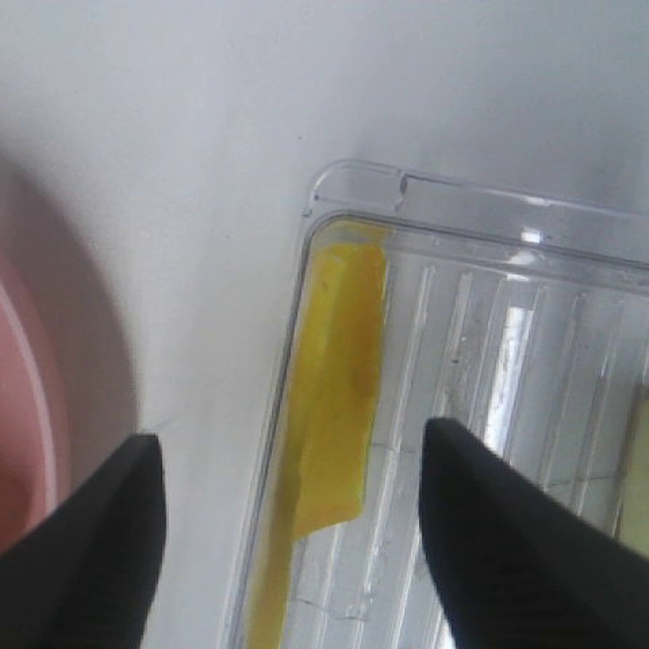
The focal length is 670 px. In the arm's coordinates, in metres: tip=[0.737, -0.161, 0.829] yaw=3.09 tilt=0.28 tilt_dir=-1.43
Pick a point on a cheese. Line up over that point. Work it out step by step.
Cheese: at (333, 392)
Spot straight below the gripper: (284, 442)
Offset right in the picture ≈ 0.012 m
Offset up in the picture ≈ 0.003 m
Picture right, in the arm's axes = (cos(yaw), sin(yaw)) = (cos(3.09), sin(3.09)) = (-0.999, 0.052)
Picture up, in the arm's axes = (-sin(yaw), cos(yaw)) = (-0.052, -0.999)
Move = offset right × picture right + offset up × picture up = 0.012 × (-0.999, 0.052) + 0.003 × (-0.052, -0.999) = (-0.012, -0.002) m
Goal = tip + move = (0.737, -0.161) + (-0.012, -0.002) = (0.725, -0.163) m
Length of the move = √((-0.012)² + (-0.002)²) = 0.012 m
Already lined up (within 0.02 m)? 0.012 < 0.02, so yes
